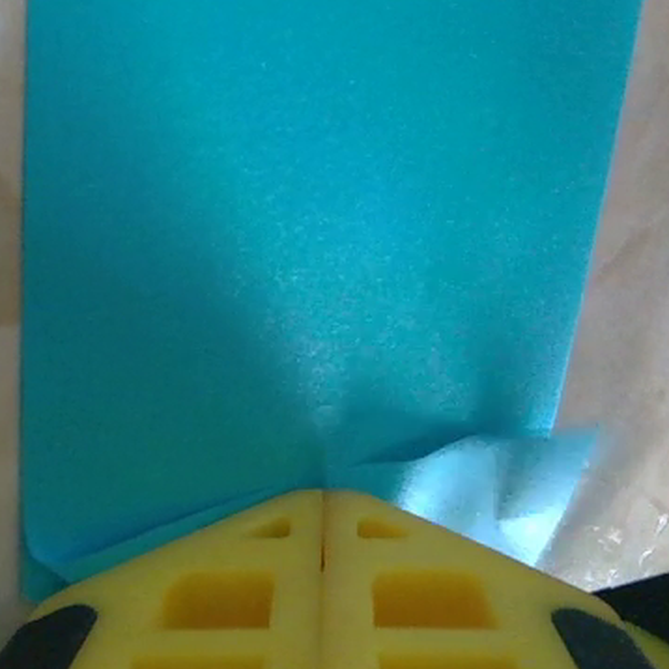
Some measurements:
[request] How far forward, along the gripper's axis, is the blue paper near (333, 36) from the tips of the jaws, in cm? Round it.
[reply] 1
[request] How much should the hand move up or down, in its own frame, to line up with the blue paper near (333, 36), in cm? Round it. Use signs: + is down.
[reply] -6
